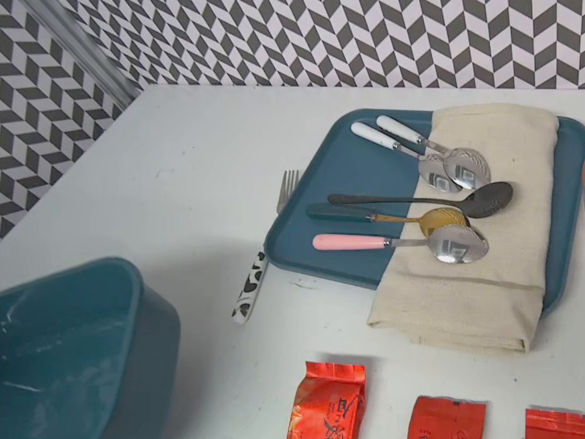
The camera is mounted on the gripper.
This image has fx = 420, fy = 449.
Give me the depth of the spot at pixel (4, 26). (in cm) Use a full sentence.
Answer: The spot at pixel (4, 26) appears at a camera distance of 77.5 centimeters.
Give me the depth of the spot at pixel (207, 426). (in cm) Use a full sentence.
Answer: The spot at pixel (207, 426) appears at a camera distance of 37.9 centimeters.
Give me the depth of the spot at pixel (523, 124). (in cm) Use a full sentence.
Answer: The spot at pixel (523, 124) appears at a camera distance of 39.7 centimeters.
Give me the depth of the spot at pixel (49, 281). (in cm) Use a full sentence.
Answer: The spot at pixel (49, 281) appears at a camera distance of 41.1 centimeters.
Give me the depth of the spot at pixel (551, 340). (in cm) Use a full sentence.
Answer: The spot at pixel (551, 340) appears at a camera distance of 28.6 centimeters.
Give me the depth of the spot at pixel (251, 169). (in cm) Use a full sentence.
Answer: The spot at pixel (251, 169) appears at a camera distance of 56.4 centimeters.
